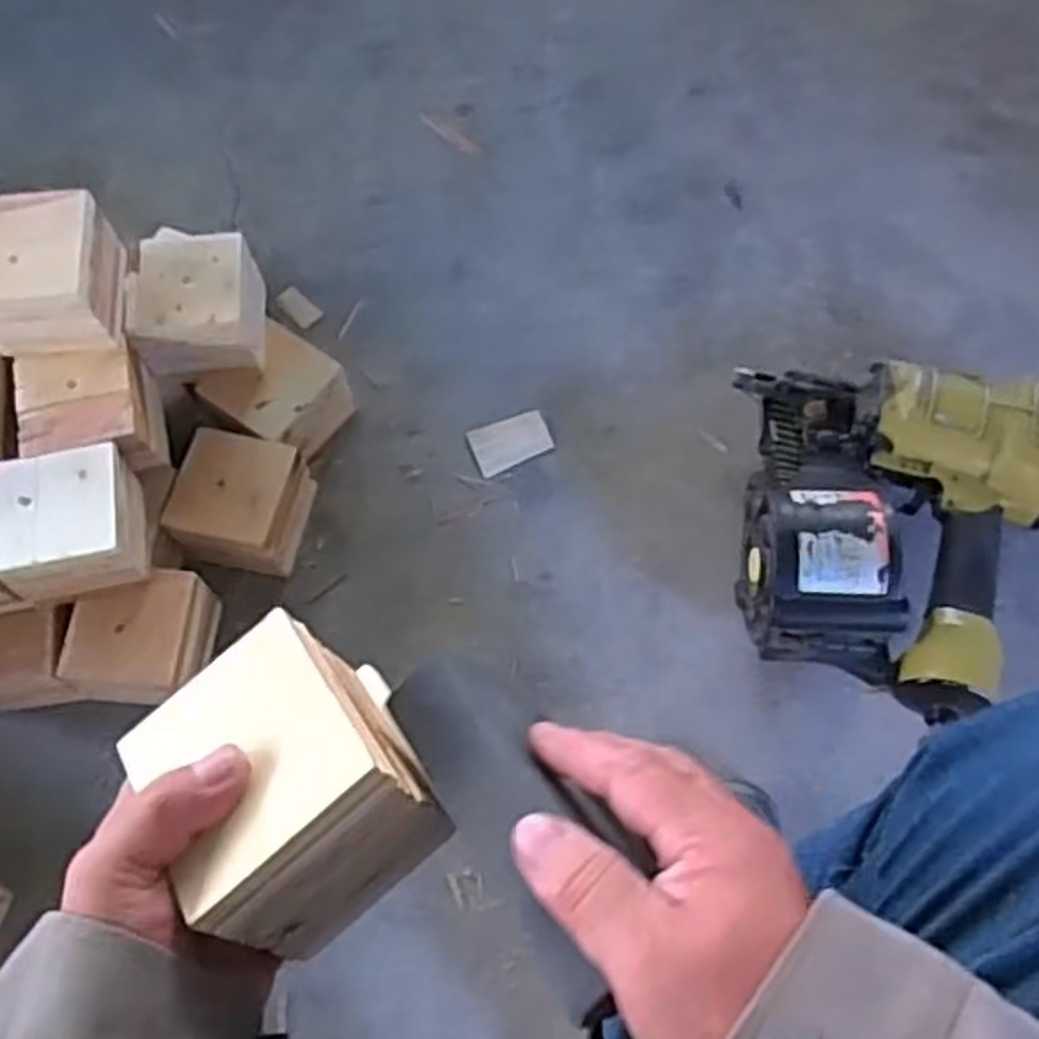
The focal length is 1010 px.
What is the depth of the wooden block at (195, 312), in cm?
85.8
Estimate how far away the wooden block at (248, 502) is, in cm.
87.4
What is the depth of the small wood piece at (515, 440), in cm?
94.0
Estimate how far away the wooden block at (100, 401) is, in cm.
82.2
